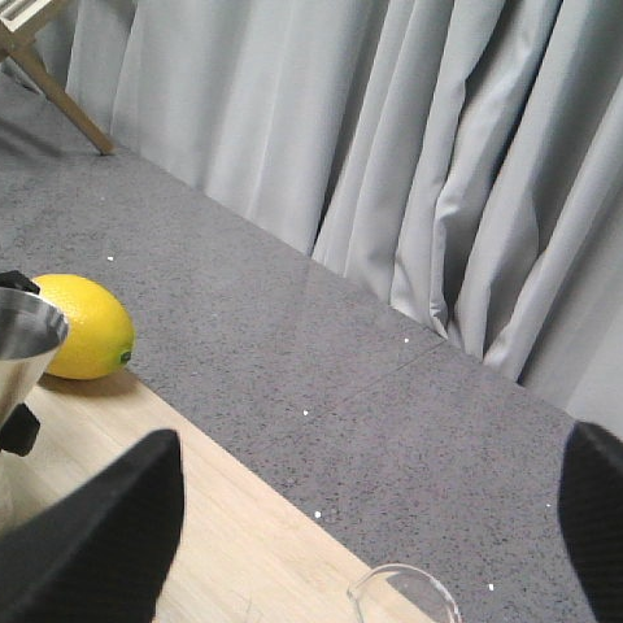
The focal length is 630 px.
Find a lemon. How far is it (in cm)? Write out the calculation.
Position in the image: (96, 349)
Opposite edges: (79, 277), (95, 378)
Span in pixels = √((95 - 79)² + (378 - 277)²) = 102 px
Physical span ≈ 6.8 cm
Depth = focal length · physical span / span in pixels = 630 · 6.8 / 102 = 42.0 cm
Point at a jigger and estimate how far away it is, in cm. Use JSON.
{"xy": [16, 331], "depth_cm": 26.4}
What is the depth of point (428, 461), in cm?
50.5
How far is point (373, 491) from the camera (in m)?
0.455
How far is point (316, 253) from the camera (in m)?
0.781
